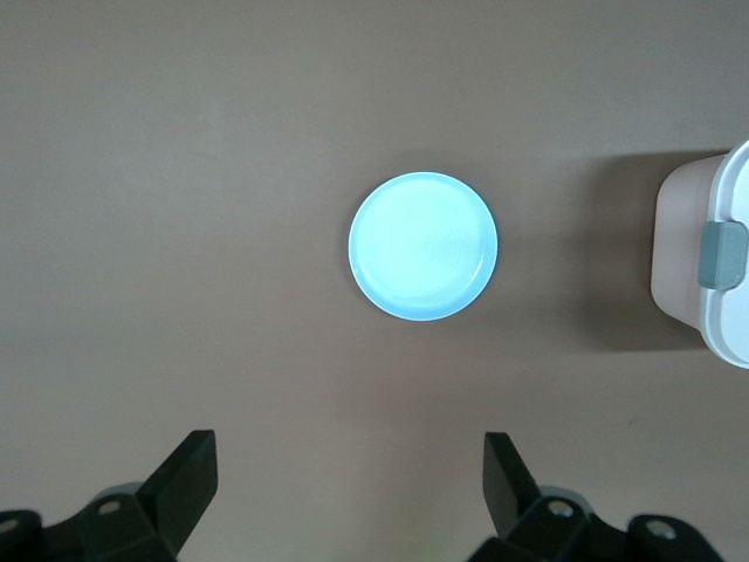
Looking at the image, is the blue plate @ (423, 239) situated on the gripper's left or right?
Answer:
Looks like right.
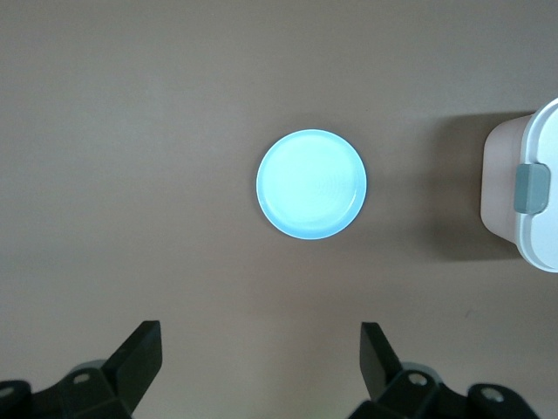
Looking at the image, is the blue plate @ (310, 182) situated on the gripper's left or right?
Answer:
Looks like right.
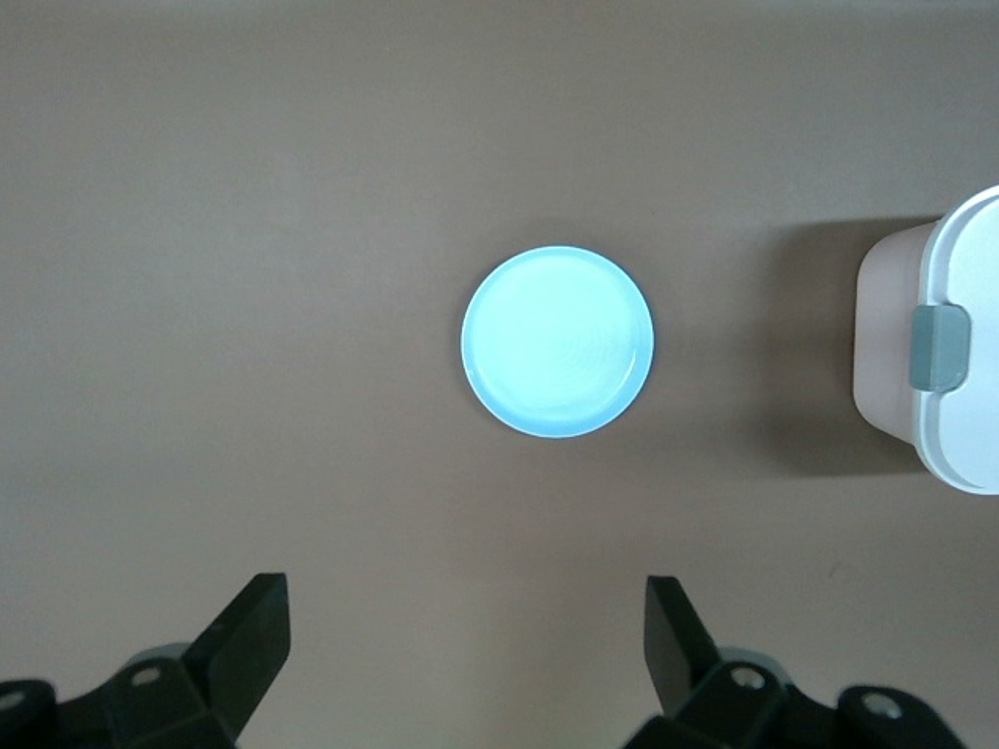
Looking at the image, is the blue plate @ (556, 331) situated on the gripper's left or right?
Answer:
Looks like right.
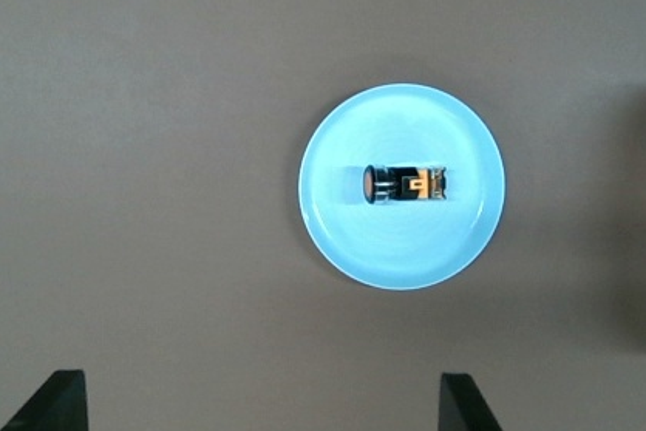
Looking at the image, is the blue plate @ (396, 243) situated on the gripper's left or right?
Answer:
Looks like right.
